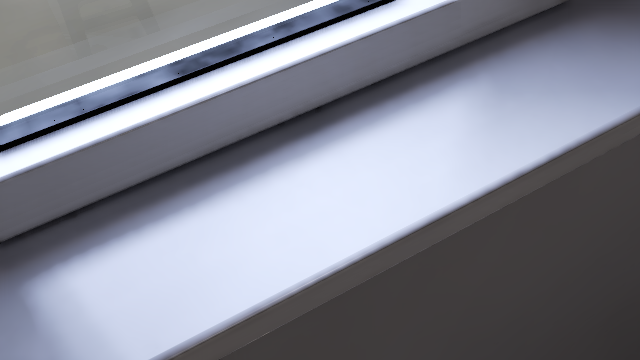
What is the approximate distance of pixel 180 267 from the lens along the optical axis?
0.383 metres

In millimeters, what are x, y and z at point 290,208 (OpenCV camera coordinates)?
(-20, 19, 410)

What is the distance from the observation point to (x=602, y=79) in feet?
1.561

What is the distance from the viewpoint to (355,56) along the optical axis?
46.9 cm

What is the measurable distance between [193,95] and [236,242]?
0.368 ft

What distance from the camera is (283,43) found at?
0.464 meters

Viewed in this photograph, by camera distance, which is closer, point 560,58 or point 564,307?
point 560,58

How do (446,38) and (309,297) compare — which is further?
(446,38)

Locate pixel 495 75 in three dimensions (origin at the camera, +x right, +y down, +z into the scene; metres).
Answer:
(0.144, -0.085, 0.492)

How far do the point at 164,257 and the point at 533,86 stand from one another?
0.310m

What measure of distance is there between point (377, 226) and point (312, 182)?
62 mm

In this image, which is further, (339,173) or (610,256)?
(610,256)

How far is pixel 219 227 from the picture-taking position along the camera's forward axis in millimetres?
404

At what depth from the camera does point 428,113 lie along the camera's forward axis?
1.531ft

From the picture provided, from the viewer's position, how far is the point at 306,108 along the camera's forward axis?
1.562 feet

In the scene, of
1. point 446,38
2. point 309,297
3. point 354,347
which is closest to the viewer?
point 309,297

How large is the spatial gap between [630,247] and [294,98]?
0.561m

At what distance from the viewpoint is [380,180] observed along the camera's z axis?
42.1cm

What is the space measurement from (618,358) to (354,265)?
3.179ft

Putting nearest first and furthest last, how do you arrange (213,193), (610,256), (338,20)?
(213,193) → (338,20) → (610,256)

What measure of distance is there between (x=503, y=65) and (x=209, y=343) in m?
0.326

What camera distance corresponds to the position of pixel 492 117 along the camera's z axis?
45.6 centimetres

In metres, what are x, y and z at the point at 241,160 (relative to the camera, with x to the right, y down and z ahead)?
(-0.059, -0.015, 0.449)
